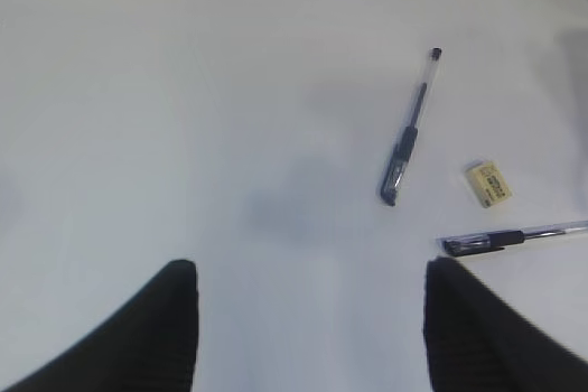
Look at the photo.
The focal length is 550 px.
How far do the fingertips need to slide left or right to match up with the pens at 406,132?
About 0.076 m right.

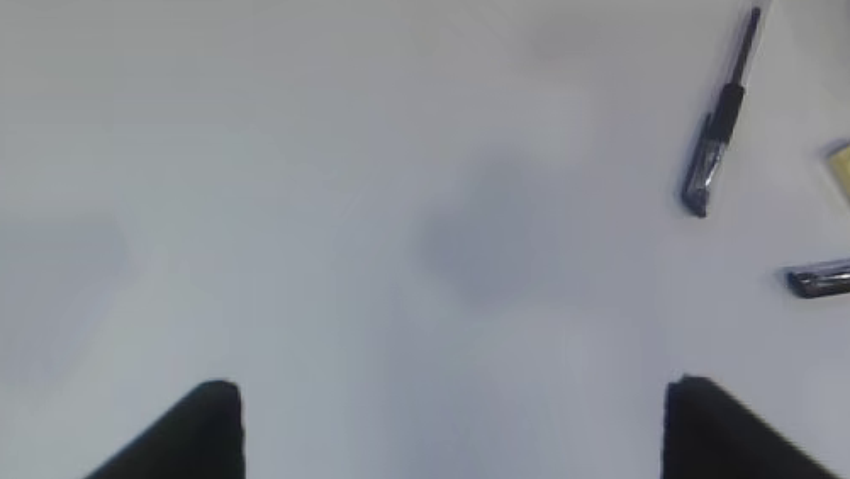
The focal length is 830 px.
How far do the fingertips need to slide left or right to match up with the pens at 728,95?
About 0.131 m right.

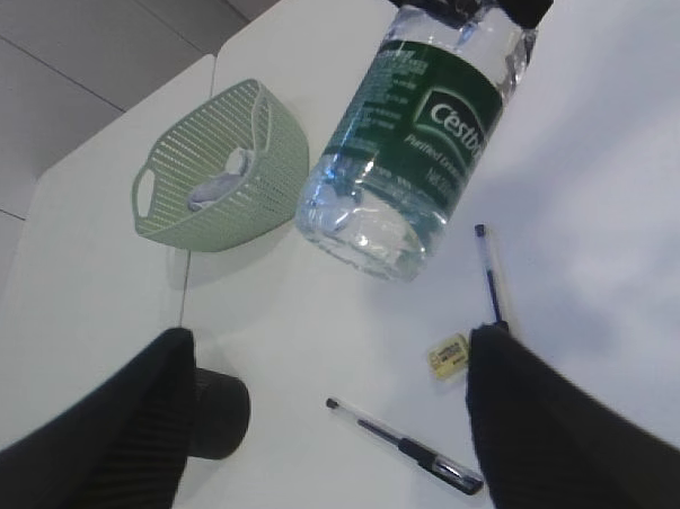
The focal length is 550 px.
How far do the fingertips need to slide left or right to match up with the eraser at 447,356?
About 0.092 m right.

